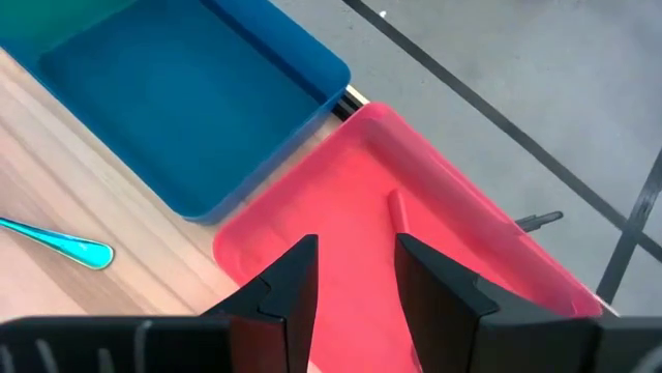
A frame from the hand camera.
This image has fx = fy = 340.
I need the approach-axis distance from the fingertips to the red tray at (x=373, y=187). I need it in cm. 21.0 cm.
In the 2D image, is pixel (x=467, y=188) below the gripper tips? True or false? False.
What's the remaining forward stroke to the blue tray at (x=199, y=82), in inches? 9.9 in.
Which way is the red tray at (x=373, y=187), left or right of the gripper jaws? Right.
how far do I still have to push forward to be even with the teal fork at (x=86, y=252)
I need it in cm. 13.1 cm.
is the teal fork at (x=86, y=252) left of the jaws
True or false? True.
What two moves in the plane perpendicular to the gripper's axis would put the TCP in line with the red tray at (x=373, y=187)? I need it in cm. Right: 3.2 cm, down: 5.7 cm.
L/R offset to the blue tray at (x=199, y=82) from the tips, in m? Left: 0.140 m.
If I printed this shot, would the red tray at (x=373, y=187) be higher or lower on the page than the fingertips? Higher.
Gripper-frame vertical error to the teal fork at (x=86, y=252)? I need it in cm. Down: 8.3 cm.
